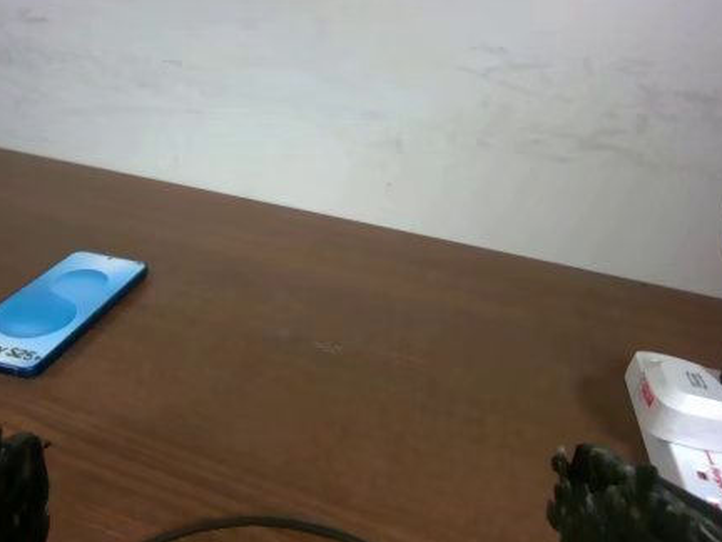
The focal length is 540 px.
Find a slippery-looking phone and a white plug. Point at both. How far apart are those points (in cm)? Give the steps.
Slippery-looking phone: at (12, 342), depth: about 37.3 cm
White plug: at (704, 415), depth: about 31.6 cm
Difference in the image plane: about 44.0 cm
Depth difference = 37.3 - 31.6 = 5.7 cm
Distance = sqrt(difference in the image plane^2 + depth difference^2) = sqrt(44.0^2 + 5.7^2) = 44.4 cm
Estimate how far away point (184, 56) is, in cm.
61.8
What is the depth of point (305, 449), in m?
0.33
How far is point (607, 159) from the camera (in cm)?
54.6
